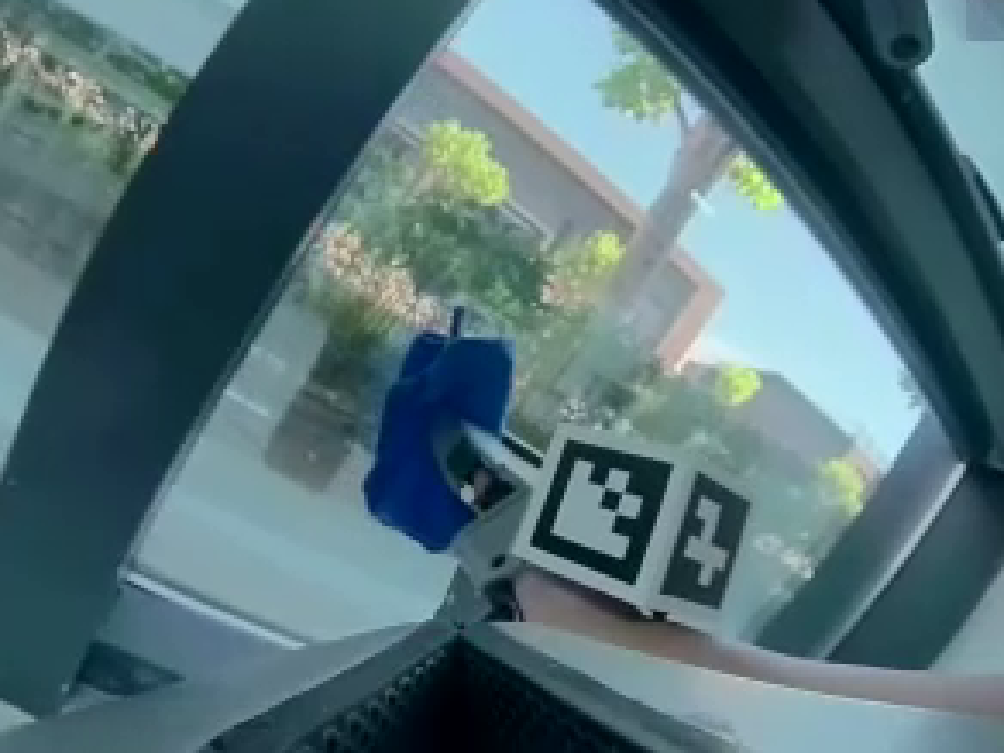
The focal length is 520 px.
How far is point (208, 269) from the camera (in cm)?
20.5
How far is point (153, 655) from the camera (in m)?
0.328
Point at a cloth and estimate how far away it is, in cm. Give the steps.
Location: (452, 376)
Edges: (404, 529), (468, 337)
Span in pixels = sqrt((468 - 404)^2 + (529 - 337)^2) = 202 px
True span: about 13.4 cm
Depth = focal length * true span / span in pixels = 520 * 13.4 / 202 = 34.5 cm
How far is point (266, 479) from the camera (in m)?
0.393
